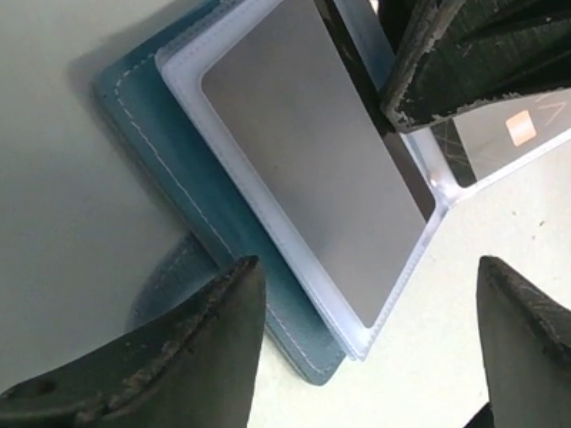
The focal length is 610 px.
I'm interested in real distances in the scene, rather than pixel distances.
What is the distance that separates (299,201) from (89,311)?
0.06 metres

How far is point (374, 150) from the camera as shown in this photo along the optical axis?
0.577 feet

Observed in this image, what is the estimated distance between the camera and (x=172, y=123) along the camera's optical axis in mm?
139

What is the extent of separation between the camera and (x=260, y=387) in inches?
6.68

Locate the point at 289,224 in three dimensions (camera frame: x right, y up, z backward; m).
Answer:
(0.001, -0.003, -0.159)

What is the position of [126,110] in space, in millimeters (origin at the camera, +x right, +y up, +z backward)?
(-32, 22, -133)

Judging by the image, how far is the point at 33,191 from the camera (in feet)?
0.43

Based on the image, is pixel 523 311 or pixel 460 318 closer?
pixel 523 311

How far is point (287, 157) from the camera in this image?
0.16m

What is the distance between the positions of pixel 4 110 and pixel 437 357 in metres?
0.16

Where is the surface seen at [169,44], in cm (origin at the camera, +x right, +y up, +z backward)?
(-2.5, 3.7, -13.7)

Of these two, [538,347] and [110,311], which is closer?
[538,347]

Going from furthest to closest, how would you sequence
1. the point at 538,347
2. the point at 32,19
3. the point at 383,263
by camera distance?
1. the point at 383,263
2. the point at 32,19
3. the point at 538,347

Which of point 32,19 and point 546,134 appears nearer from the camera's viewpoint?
point 32,19

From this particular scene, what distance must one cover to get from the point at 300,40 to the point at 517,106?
0.08 metres

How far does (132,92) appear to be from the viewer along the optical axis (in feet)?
0.44

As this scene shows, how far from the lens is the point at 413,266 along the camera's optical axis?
194mm

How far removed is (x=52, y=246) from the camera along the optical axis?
0.13 meters

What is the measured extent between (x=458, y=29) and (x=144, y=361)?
11.1 centimetres

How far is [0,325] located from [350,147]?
3.66 inches

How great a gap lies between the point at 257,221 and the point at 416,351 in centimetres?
9.0

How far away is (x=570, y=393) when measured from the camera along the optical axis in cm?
7.4

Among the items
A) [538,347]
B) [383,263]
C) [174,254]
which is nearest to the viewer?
[538,347]
